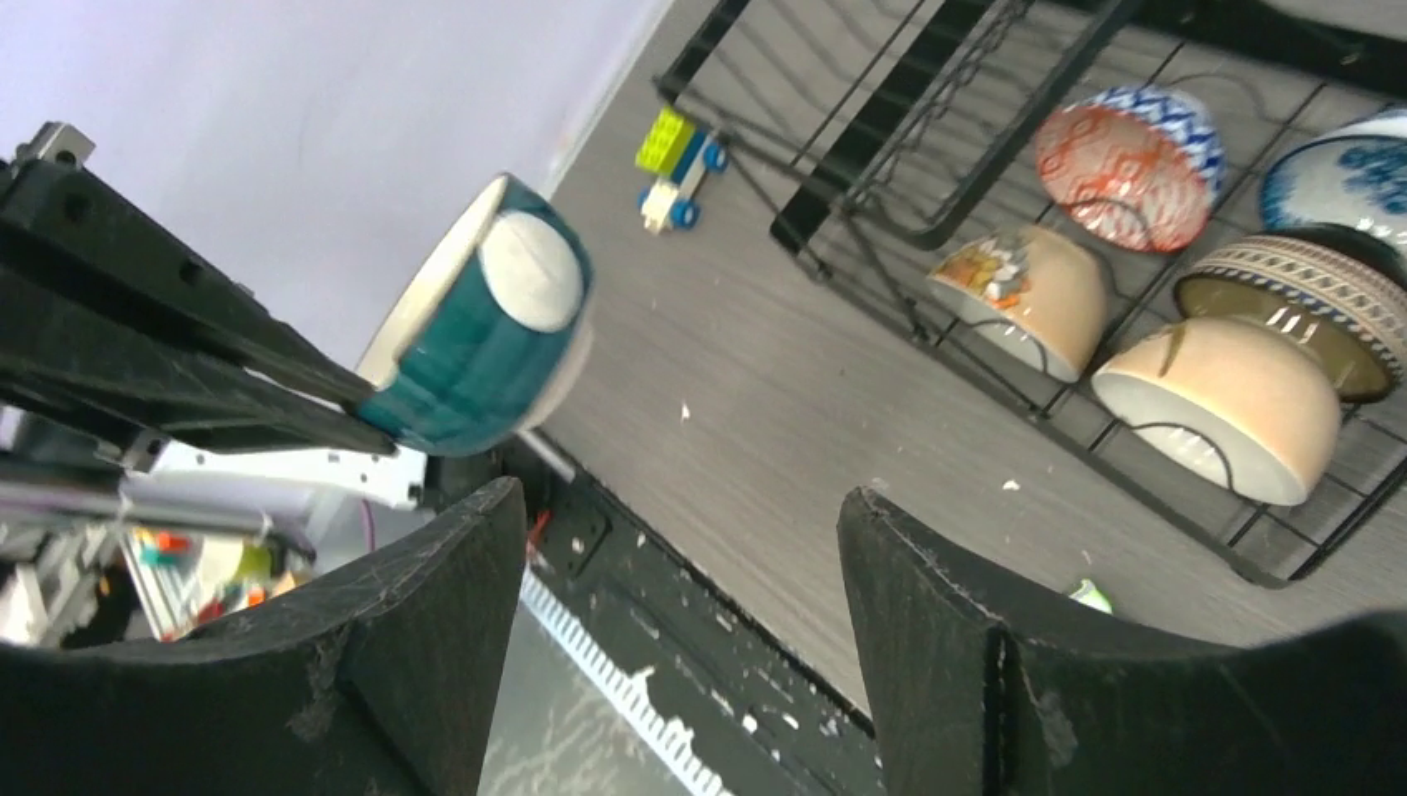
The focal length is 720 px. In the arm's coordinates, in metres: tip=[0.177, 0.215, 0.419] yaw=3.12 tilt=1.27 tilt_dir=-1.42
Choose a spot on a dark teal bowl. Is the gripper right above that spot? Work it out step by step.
Dark teal bowl: at (462, 388)
Going straight down, the gripper lands at: (985, 612)
Offset right in the image ≈ -0.105 m
Offset up in the image ≈ 0.055 m
Image right, in the arm's axes = (cos(yaw), sin(yaw)) = (cos(3.12), sin(3.12)) = (-1.000, 0.022)
Image up, in the arm's axes = (-sin(yaw), cos(yaw)) = (-0.022, -1.000)
Move = offset right * image right + offset up * image up = -0.105 * (-1.000, 0.022) + 0.055 * (-0.022, -1.000) = (0.104, -0.057) m
Goal = tip + move = (0.177, 0.215) + (0.104, -0.057) = (0.281, 0.158) m
Length of the move = sqrt(0.104^2 + (-0.057)^2) = 0.119 m
Lined up (within 0.02 m)? 0.119 >= 0.02, so no
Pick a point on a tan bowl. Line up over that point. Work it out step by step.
Tan bowl: at (1213, 388)
Going straight down, the gripper lands at: (985, 612)
Offset right in the image ≈ 0.138 m
Offset up in the image ≈ 0.092 m
Image right, in the arm's axes = (cos(yaw), sin(yaw)) = (cos(3.12), sin(3.12)) = (-1.000, 0.022)
Image up, in the arm's axes = (-sin(yaw), cos(yaw)) = (-0.022, -1.000)
Move = offset right * image right + offset up * image up = 0.138 * (-1.000, 0.022) + 0.092 * (-0.022, -1.000) = (-0.140, -0.089) m
Goal = tip + move = (0.177, 0.215) + (-0.140, -0.089) = (0.037, 0.126) m
Length of the move = sqrt((-0.140)^2 + (-0.089)^2) = 0.166 m
Lined up already (within 0.02 m)? 0.166 >= 0.02, so no
